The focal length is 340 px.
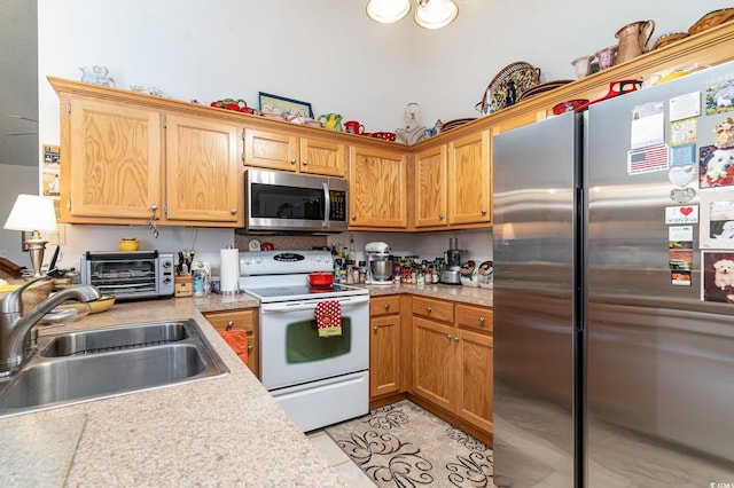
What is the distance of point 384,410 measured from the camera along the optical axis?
2582mm

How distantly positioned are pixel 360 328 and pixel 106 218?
1711 mm

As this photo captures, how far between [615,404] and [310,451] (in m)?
1.28

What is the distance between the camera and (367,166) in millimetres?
2891

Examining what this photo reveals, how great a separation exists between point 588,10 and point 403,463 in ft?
10.0

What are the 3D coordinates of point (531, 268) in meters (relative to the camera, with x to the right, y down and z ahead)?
(0.74, 0.11, 1.55)

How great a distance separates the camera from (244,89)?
2748 mm

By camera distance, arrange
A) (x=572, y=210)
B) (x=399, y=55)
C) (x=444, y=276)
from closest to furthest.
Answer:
1. (x=572, y=210)
2. (x=444, y=276)
3. (x=399, y=55)

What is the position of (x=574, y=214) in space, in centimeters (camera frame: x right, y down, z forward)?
(84, -12, 139)

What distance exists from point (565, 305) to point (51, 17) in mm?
3302

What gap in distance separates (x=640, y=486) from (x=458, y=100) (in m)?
2.90

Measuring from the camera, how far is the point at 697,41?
147 cm

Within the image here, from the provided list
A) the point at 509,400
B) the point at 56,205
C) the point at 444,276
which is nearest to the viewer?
the point at 509,400

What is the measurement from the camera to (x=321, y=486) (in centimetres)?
47

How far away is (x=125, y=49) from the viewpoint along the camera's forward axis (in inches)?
91.7

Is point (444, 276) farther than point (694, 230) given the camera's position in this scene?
Yes

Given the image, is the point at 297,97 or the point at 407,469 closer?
the point at 407,469

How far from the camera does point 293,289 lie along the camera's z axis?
263 centimetres

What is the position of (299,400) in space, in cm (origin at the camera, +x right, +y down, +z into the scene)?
(-43, 100, 221)

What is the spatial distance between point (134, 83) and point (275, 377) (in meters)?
2.19

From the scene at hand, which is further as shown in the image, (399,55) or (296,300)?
(399,55)

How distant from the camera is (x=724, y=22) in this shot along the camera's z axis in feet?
4.69

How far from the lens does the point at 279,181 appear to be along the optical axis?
2.43 meters
